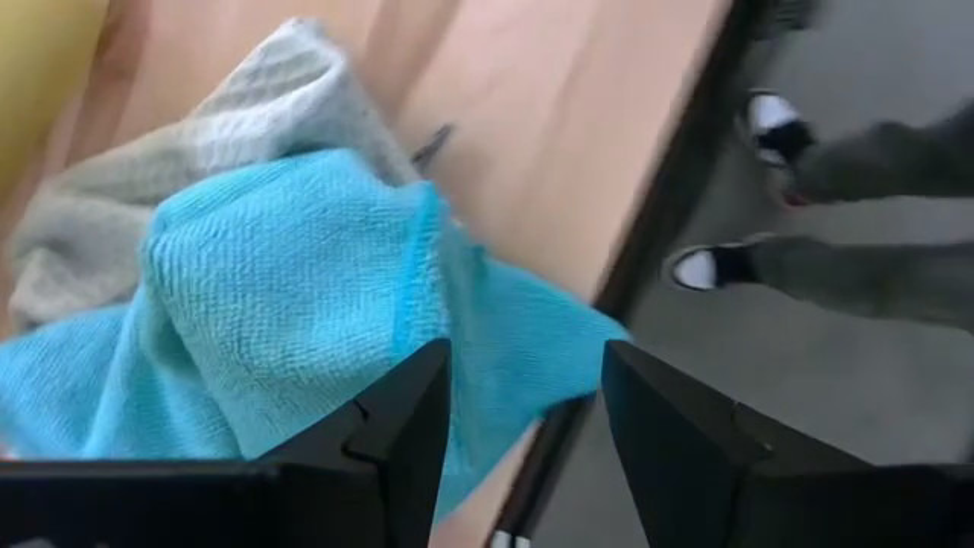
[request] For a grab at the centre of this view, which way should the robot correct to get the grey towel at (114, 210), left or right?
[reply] Left
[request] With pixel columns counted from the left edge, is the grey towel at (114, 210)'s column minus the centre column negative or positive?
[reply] Negative
